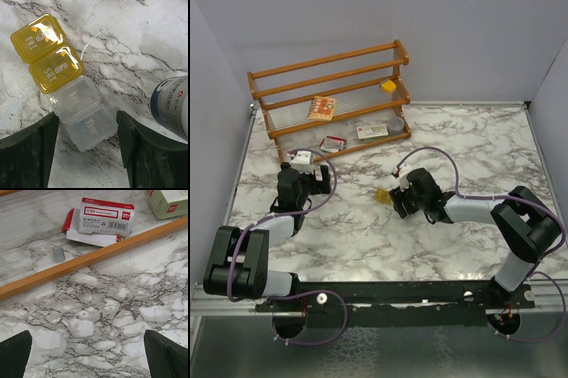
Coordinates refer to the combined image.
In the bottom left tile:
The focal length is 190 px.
Left or right: where is the red-white box near (105, 217) relative to the jaws?
1: left 2: right
=> 2
Left or right: where is the green-white box near (184, 200) relative to the jaws?
1: left 2: right
=> 2
How far does the camera sit from the red-white box near (105, 217)?
1: 40.8 centimetres 2: 24.1 centimetres 3: 117.5 centimetres 4: 69.3 centimetres
=> 2
In the direction the gripper is pointing, how far off is the green-white box near (184, 200)?
1: 20.5 centimetres 2: 9.4 centimetres 3: 4.3 centimetres
=> 1
